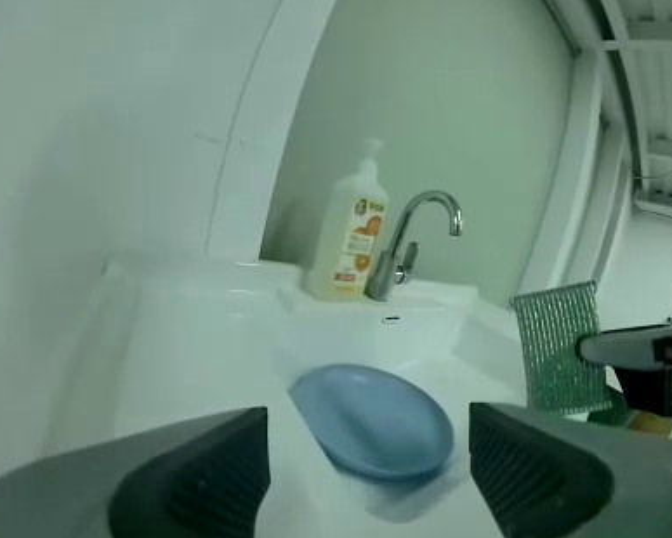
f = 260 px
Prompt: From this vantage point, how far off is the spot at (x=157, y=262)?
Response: 38.2 cm

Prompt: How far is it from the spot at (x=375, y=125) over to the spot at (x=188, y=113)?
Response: 48.9 cm

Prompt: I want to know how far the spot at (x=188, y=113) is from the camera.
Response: 36.0 cm

